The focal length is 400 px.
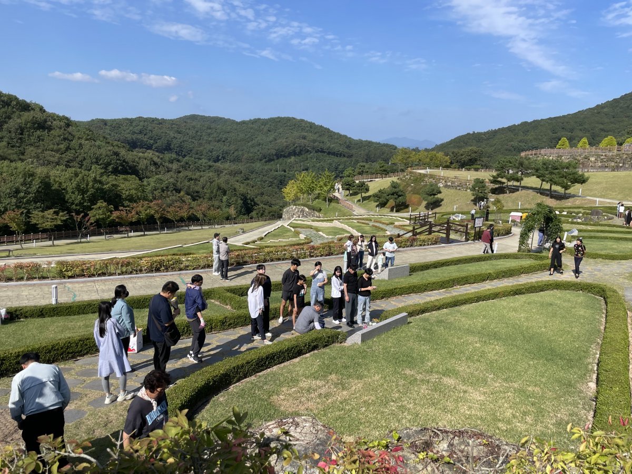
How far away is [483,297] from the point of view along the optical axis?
527 inches

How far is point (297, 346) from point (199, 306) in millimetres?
2332

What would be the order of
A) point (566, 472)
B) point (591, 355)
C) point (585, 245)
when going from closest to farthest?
1. point (566, 472)
2. point (591, 355)
3. point (585, 245)

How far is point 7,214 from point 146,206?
627 inches

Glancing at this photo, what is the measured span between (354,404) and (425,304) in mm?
6033

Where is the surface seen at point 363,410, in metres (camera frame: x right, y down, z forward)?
(0.78, 2.88, 6.60)

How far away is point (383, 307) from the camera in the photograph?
12.8 meters

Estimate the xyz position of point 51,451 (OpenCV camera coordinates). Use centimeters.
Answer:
(-188, 153, 282)

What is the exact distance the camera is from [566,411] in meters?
6.72

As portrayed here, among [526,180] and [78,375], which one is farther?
[526,180]

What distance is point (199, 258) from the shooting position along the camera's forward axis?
1719 cm

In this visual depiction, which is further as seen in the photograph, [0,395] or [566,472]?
[0,395]

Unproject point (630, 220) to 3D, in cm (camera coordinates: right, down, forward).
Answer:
(2318, -119, 2927)

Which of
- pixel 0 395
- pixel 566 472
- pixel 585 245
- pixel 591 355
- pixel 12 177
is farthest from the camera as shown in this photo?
pixel 12 177

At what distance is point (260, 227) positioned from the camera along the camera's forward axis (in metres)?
39.5

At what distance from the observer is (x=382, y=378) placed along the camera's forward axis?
25.3 feet

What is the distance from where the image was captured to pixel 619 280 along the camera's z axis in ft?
51.2

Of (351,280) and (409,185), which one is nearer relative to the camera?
(351,280)

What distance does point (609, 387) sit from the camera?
710 centimetres

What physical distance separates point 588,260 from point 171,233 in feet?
119

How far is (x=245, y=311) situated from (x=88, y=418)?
16.4 ft

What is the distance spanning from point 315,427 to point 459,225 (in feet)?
85.7

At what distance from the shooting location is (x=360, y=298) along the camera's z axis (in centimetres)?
1036
